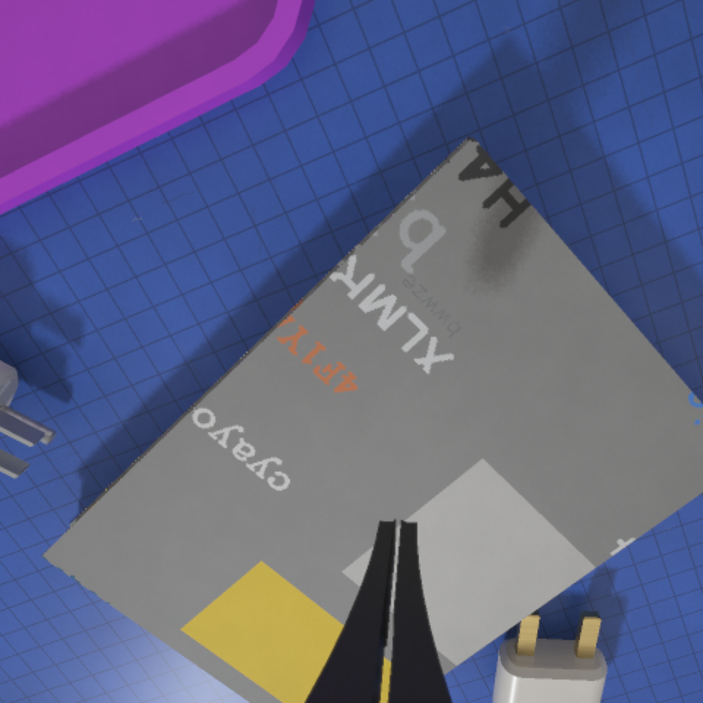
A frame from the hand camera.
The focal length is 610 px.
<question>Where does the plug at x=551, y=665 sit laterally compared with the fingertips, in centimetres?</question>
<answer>Right by 5.1 cm</answer>
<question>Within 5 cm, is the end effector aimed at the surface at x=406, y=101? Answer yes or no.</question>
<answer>No</answer>
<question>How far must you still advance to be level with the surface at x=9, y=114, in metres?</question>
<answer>Approx. 0.048 m</answer>
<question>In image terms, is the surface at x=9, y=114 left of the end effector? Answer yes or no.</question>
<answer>Yes</answer>
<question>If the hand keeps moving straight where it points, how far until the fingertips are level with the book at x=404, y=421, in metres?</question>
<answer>Approx. 0.039 m</answer>
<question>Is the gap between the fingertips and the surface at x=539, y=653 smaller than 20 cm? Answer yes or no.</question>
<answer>Yes</answer>
